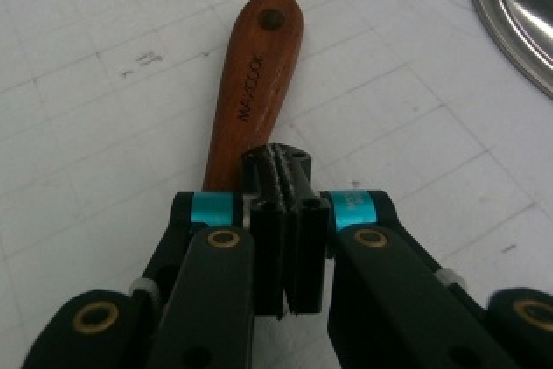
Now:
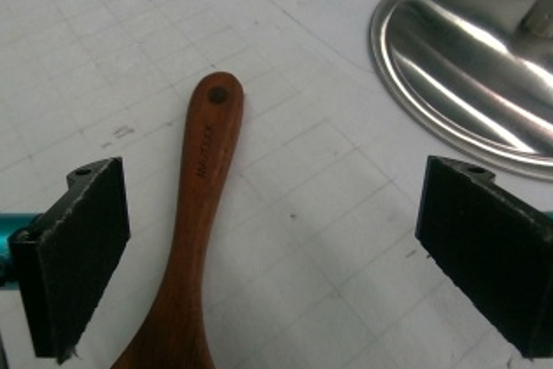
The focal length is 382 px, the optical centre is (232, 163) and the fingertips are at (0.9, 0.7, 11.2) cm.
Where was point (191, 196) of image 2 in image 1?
[228, 145]
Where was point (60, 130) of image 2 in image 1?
[73, 51]
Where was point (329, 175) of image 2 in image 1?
[406, 136]
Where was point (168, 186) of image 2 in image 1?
[200, 130]
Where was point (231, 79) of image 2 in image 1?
[290, 1]
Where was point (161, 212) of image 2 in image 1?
[188, 162]
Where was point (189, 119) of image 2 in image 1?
[232, 49]
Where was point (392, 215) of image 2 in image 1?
[486, 196]
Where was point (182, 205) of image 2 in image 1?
[216, 155]
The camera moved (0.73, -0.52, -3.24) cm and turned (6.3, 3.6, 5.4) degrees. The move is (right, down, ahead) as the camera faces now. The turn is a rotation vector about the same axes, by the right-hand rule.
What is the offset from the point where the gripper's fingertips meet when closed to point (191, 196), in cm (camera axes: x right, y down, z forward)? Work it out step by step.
Match in image 1: (228, 145)
Lens distortion: small
Without the rotation = (228, 145) rotated by (-6.3, -3.6, -5.4) degrees = (204, 189)
Disparity in x = 204 - 191 = 13 px
Pixels from centre = 204 - 232 = -28 px
Depth = (focal length · move right - pixels from centre · move ahead) / disparity = (382 · 0.73 - (-28) · (-3.24)) / 13 = (278.86 - 90.72) / 13 = 188.14 / 13 = 14.5 cm
Right of the camera = (x - centre x) · depth / focal length = (191 - 232) · 14.5 / 382 = -1.6 cm
Down from the camera = (y - centre y) · depth / focal length = (196 - 163) · 14.5 / 382 = 1.3 cm
From the fingertips = (right, down, depth) - fingertips = (-1.6, 1.3, 14.5) - (0.9, 0.7, 11.2) = (-2.5, 0.6, 3.3) cm
Between the fingers? no
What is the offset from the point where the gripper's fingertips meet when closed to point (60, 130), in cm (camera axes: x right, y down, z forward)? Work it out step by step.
Match in image 1: (73, 51)
Lens distortion: small
Without the rotation = (73, 51) rotated by (-6.3, -3.6, -5.4) degrees = (40, 109)
Disparity in y = 109 - 130 = -21 px
Pixels from centre = 109 - 163 = -54 px
Depth = (focal length · move down - pixels from centre · move ahead) / disparity = (382 · (-0.52) - (-54) · (-3.24)) / (-21) = (-198.64 - 174.96) / (-21) = -373.6 / (-21) = 17.8 cm
Right of the camera = (x - centre x) · depth / focal length = (60 - 232) · 17.8 / 382 = -8.0 cm
Down from the camera = (y - centre y) · depth / focal length = (130 - 163) · 17.8 / 382 = -1.5 cm
From the fingertips = (right, down, depth) - fingertips = (-8.0, -1.5, 17.8) - (0.9, 0.7, 11.2) = (-8.9, -2.2, 6.6) cm
Between the fingers? no
